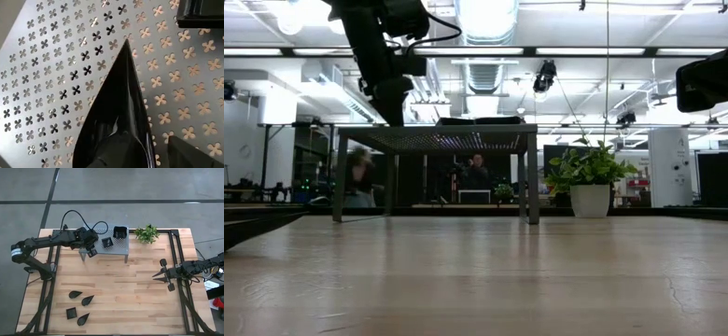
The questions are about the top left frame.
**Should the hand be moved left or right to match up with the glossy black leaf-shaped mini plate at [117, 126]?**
left

